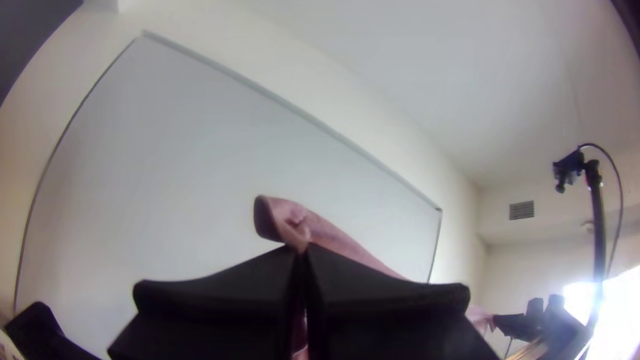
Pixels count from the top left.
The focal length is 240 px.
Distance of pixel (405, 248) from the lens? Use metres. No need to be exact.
1.14 m
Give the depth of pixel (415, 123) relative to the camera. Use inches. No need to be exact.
56 in
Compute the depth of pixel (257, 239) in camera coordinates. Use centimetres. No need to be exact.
80 cm
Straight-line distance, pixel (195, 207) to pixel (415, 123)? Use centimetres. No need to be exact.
131 cm
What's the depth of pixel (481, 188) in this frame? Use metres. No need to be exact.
1.71 m
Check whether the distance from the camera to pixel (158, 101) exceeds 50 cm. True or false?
true
